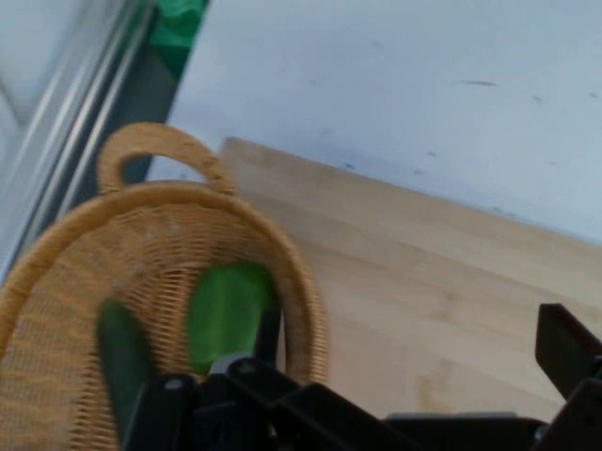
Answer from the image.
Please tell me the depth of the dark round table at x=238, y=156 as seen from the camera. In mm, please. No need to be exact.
This photo doesn't show any dark round table.
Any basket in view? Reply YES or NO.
YES
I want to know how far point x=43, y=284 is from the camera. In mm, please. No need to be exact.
That's 466 millimeters.
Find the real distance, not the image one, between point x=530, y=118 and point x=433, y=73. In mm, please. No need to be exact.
Estimated: 93 millimeters.
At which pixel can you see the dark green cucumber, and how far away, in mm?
x=122, y=363, 425 millimeters
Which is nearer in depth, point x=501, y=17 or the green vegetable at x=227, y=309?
I'd say the green vegetable at x=227, y=309.
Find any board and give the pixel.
x=424, y=281
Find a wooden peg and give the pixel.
I can't find the wooden peg in this picture.
